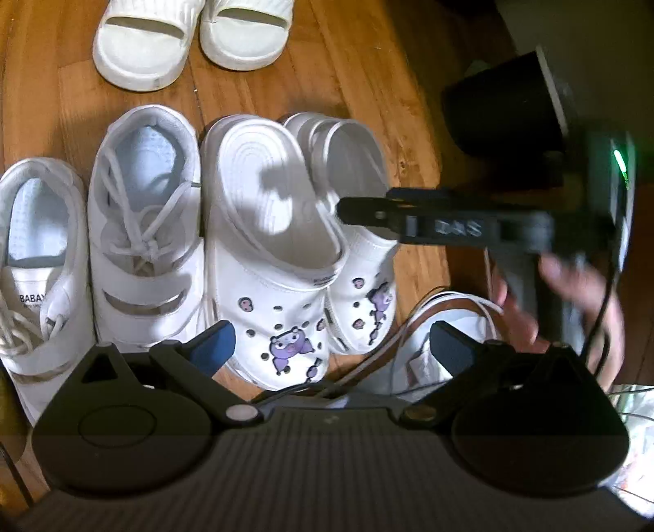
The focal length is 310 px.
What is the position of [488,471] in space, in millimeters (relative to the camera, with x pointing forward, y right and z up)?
(40, 28, -39)

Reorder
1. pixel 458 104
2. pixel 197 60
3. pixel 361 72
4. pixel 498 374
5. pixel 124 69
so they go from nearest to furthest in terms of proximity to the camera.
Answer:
pixel 498 374
pixel 124 69
pixel 197 60
pixel 361 72
pixel 458 104

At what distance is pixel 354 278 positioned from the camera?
0.917 ft

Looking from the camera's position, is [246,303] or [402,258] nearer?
[246,303]

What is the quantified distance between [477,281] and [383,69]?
389 mm

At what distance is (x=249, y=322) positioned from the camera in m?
0.231

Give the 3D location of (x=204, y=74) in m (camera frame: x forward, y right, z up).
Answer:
(0.244, -0.127, 0.183)

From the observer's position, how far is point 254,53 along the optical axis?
251 millimetres

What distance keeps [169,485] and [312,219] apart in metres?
0.230

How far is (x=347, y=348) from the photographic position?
0.309 metres

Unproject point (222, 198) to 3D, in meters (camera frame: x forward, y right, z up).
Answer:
(0.209, -0.080, 0.043)

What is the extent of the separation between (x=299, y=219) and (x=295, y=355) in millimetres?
119

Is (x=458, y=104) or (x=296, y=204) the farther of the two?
(x=458, y=104)

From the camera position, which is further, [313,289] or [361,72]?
[361,72]

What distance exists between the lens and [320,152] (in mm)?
253

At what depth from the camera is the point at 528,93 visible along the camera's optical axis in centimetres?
36.9

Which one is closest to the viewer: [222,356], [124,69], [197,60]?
[222,356]

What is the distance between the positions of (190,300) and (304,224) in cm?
11.2

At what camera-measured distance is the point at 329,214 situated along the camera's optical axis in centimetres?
25.7

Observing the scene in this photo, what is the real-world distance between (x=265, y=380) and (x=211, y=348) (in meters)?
0.155

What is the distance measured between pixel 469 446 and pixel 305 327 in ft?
0.723

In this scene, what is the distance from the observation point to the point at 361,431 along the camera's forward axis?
5.6 cm

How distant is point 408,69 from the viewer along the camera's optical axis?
1.497ft
